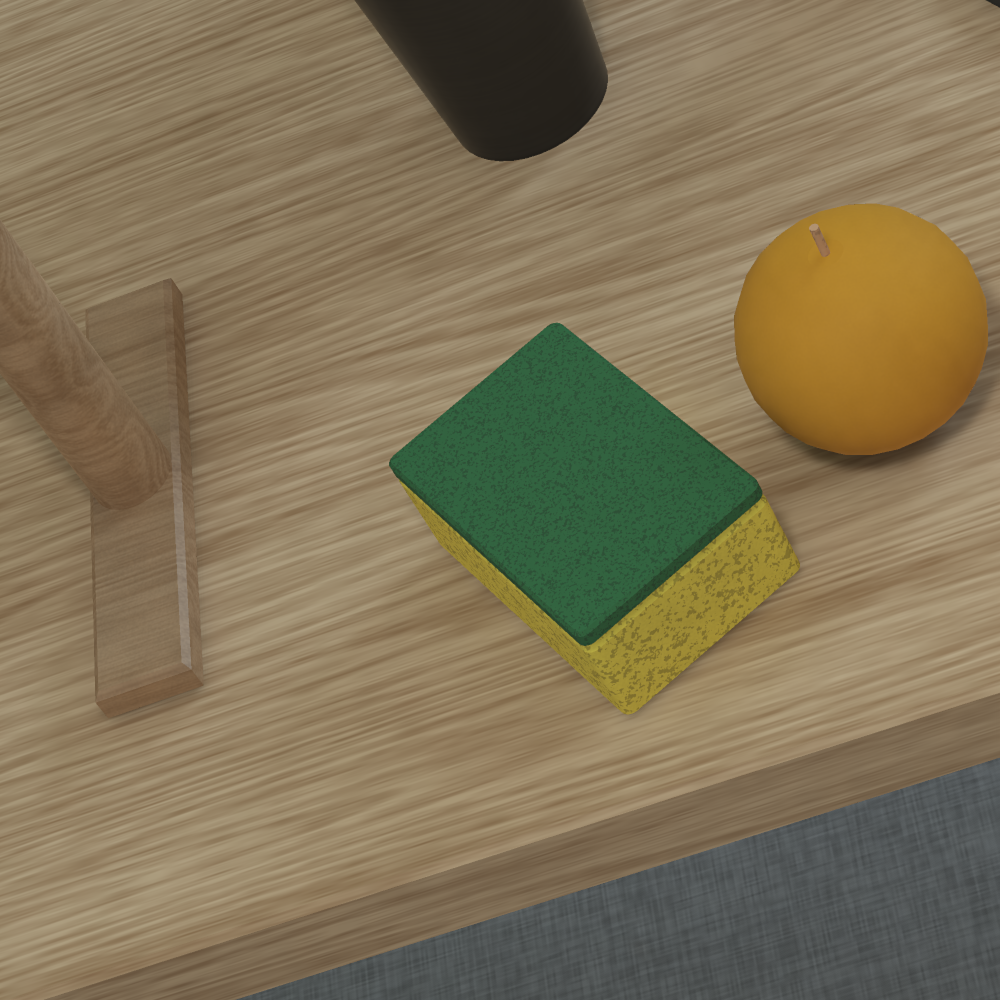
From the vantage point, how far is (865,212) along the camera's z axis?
859 mm

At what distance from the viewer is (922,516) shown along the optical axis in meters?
0.86

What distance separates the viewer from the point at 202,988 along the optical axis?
34.81 inches

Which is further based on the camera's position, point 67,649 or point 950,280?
point 67,649

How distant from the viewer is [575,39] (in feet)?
3.26

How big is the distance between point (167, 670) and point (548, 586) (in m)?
0.13

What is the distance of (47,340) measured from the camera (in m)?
0.92

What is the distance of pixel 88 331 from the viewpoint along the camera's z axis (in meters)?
1.02

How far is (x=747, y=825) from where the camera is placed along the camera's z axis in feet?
2.80

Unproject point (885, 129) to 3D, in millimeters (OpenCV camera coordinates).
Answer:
(113, -109, 960)

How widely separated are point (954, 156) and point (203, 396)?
0.24 meters

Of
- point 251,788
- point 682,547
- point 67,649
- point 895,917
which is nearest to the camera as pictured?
point 682,547

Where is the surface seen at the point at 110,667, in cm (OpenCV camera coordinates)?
(-11.0, 4.7, 92.8)

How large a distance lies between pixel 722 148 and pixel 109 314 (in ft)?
0.65

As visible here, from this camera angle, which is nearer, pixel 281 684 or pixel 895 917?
pixel 281 684

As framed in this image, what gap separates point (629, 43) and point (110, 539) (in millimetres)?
229

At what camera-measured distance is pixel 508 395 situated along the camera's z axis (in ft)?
2.94
